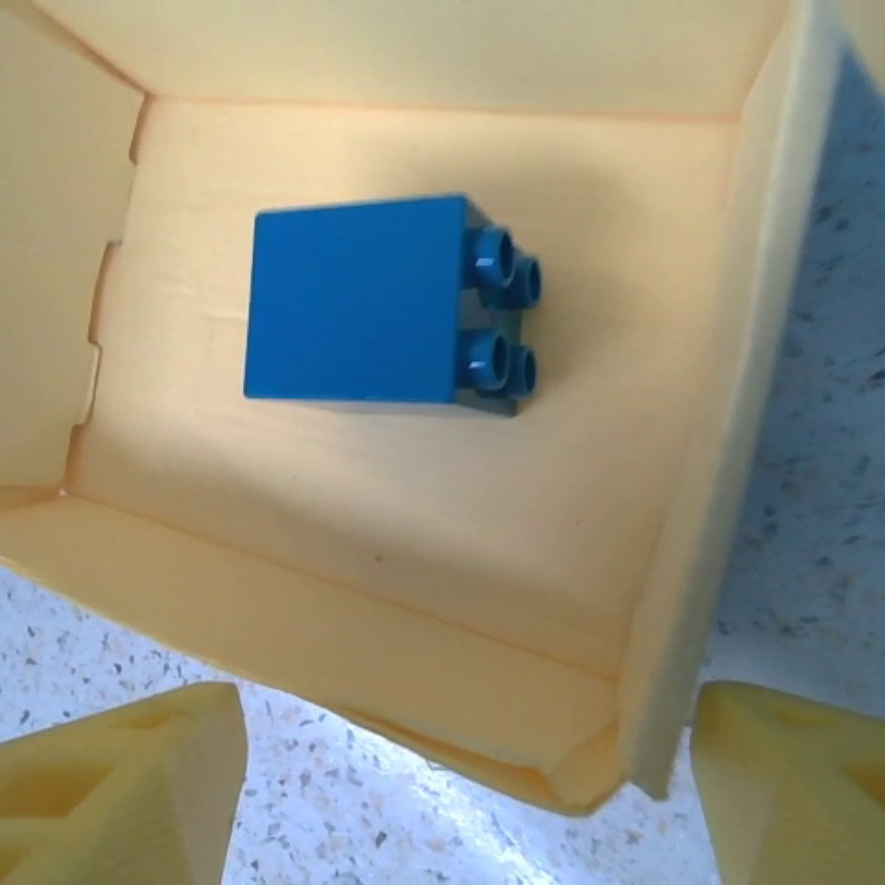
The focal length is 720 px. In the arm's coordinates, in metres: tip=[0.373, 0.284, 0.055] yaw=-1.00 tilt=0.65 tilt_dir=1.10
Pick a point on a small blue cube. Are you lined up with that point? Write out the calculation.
Small blue cube: at (393, 299)
Spot straight below the gripper: (512, 684)
Offset right in the picture ≈ -0.014 m
Offset up in the picture ≈ 0.059 m
Picture right, in the arm's axes = (cos(yaw), sin(yaw)) = (cos(-1.00), sin(-1.00)) = (0.540, -0.841)
Picture up, in the arm's axes = (-sin(yaw), cos(yaw)) = (0.841, 0.540)
Move = offset right × picture right + offset up × picture up = -0.014 × (0.540, -0.841) + 0.059 × (0.841, 0.540) = (0.042, 0.044) m
New position = tip + move = (0.373, 0.284) + (0.042, 0.044) = (0.415, 0.328) m
Distance to move = √(0.042² + 0.044²) = 0.061 m
Lined up (within 0.02 m)? 0.061 ≥ 0.02, so no
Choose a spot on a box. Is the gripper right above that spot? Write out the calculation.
Box: at (483, 589)
Spot straight below the gripper: (512, 684)
Offset right in the picture ≈ -0.012 m
Offset up in the picture ≈ 0.013 m
Picture right, in the arm's axes = (cos(yaw), sin(yaw)) = (cos(-1.00), sin(-1.00)) = (0.540, -0.841)
Picture up, in the arm's axes = (-sin(yaw), cos(yaw)) = (0.841, 0.540)
Move = offset right × picture right + offset up × picture up = -0.012 × (0.540, -0.841) + 0.013 × (0.841, 0.540) = (0.004, 0.017) m
New position = tip + move = (0.373, 0.284) + (0.004, 0.017) = (0.377, 0.301) m
Distance to move = √(0.004² + 0.017²) = 0.017 m
Lined up (within 0.02 m)? 0.017 < 0.02, so yes
